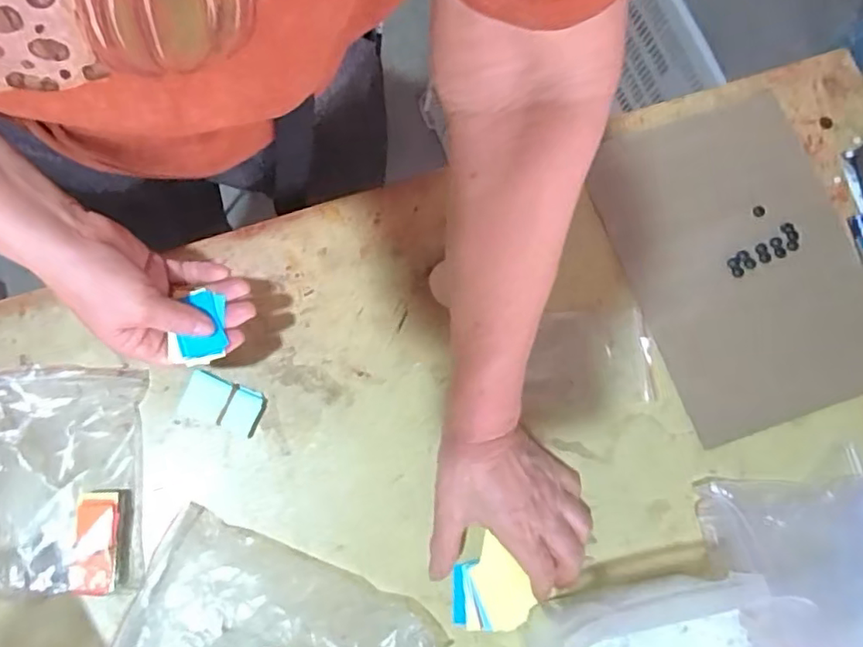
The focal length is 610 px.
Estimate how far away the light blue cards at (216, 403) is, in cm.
49.6
